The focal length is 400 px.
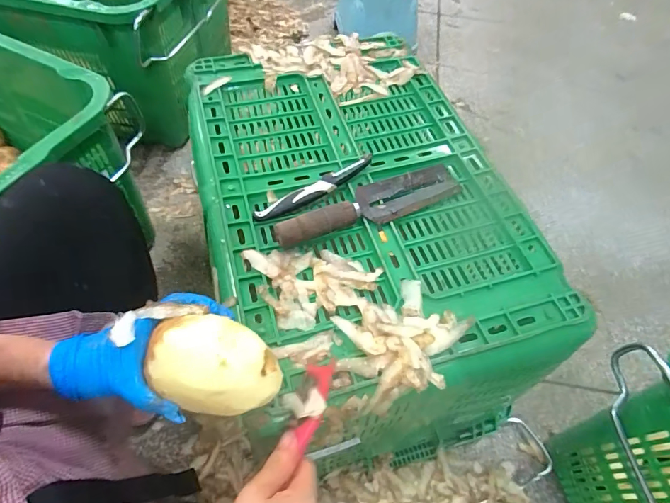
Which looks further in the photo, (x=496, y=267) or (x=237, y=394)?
(x=496, y=267)

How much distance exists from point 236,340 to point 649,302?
2.799ft

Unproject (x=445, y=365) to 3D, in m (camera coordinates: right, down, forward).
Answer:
(0.109, 0.113, 0.397)

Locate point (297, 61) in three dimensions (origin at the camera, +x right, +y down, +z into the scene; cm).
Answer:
(-6.0, -30.1, 64.0)

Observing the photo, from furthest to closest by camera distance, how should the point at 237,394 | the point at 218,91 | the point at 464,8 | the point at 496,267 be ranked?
the point at 464,8 → the point at 218,91 → the point at 496,267 → the point at 237,394

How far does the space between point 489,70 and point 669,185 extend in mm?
569

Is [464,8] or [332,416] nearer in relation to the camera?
[332,416]

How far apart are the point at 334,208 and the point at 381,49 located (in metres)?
0.35

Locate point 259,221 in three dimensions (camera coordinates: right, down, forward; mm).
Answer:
(-90, -36, 483)

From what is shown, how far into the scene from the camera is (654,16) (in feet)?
4.33

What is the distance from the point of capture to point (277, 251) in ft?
1.53

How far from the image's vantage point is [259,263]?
1.454 feet

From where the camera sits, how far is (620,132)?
3.499 feet

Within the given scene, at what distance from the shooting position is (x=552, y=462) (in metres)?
0.64

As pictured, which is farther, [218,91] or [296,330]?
[218,91]

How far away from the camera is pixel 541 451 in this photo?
67.2 centimetres

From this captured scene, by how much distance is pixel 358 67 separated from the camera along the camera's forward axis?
644 millimetres

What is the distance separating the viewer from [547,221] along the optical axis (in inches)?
36.20

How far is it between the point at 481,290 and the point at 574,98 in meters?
1.02

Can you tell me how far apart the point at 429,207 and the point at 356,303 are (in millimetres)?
168

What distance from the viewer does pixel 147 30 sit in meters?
0.74

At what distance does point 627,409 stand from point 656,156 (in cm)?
78.2

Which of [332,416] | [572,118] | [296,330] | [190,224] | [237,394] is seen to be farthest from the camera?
[572,118]
